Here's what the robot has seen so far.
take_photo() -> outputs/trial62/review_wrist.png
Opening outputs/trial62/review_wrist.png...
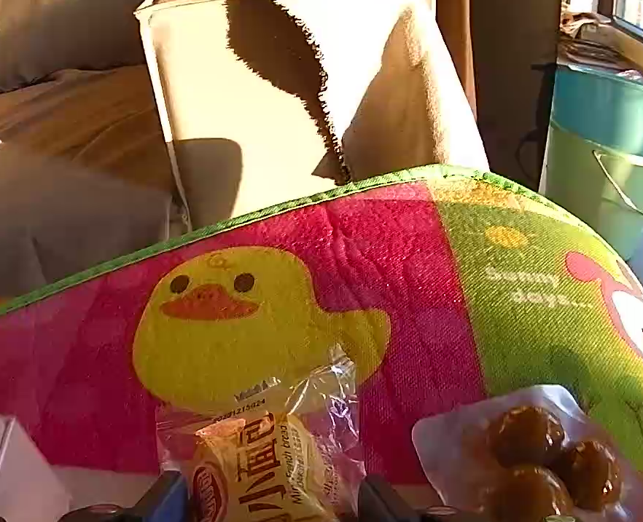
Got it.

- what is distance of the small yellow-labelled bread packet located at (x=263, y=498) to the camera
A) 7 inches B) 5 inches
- B)
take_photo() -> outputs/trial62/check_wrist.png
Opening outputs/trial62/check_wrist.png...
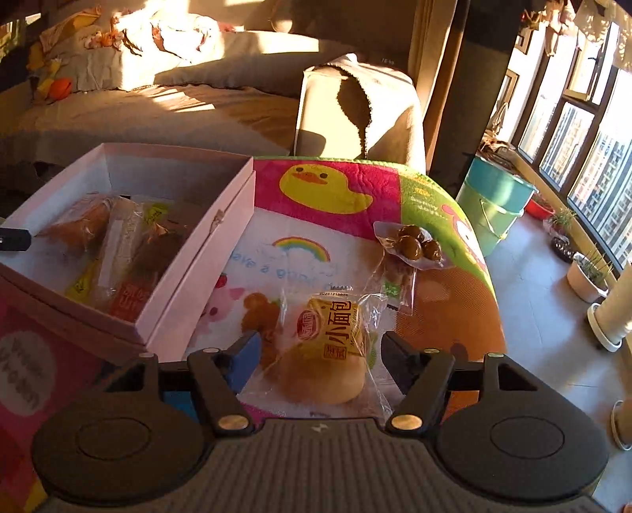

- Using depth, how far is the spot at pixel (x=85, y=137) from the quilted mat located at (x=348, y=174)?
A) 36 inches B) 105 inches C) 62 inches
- A)
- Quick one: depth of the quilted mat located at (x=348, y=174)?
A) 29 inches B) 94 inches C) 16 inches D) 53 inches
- C)
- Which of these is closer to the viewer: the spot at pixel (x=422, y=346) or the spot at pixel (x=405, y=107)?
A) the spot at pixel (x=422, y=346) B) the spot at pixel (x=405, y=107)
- A)
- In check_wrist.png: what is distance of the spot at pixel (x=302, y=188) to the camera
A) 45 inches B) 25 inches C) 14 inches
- C)
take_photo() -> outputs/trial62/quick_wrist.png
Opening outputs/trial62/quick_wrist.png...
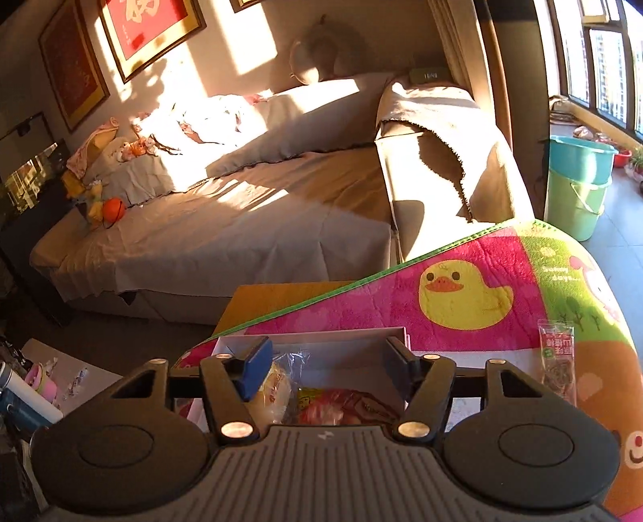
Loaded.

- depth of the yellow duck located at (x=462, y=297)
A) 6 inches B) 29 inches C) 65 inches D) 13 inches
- D)
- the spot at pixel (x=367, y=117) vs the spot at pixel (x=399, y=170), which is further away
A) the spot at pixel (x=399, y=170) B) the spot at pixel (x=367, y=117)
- B)
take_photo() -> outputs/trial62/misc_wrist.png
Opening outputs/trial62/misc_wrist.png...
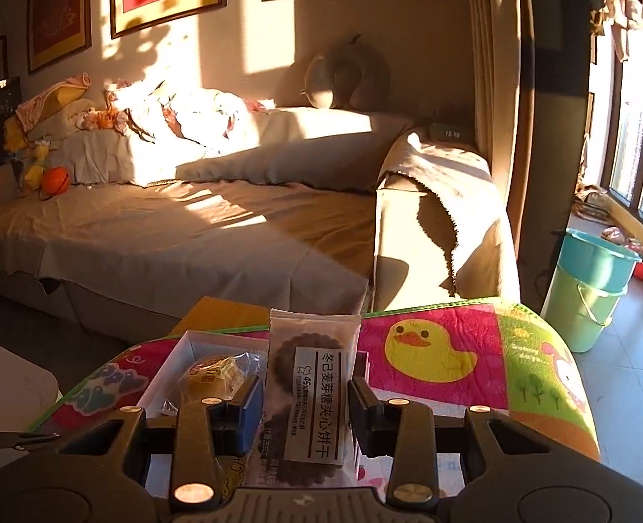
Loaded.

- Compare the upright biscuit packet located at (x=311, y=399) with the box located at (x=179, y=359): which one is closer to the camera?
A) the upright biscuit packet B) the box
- A)
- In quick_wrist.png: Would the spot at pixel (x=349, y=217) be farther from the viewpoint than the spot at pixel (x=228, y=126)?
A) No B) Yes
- A)
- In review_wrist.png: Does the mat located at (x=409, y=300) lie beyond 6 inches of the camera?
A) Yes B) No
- A)
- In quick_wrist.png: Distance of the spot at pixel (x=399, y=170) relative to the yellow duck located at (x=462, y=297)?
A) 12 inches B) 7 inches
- A)
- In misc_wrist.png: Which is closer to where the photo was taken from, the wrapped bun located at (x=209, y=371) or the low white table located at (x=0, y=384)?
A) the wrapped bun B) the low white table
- A)
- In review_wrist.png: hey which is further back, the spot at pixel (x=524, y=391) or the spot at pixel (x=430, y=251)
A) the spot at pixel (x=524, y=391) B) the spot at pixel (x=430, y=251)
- B)
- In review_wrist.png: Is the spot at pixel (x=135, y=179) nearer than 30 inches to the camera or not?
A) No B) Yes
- B)
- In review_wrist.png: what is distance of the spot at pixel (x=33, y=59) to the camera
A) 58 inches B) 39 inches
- B)
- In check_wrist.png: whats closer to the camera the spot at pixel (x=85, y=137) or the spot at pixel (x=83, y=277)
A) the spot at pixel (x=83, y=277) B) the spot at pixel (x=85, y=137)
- A)
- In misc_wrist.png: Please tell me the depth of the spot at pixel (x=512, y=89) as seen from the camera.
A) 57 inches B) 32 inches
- B)
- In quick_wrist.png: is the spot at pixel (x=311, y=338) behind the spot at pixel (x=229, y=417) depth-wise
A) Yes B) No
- A)
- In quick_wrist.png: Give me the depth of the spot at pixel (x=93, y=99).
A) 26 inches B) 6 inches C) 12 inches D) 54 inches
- D)
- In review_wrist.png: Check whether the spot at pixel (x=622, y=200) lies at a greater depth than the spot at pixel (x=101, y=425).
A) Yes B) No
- A)
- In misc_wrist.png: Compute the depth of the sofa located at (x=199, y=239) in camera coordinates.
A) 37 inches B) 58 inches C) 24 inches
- A)
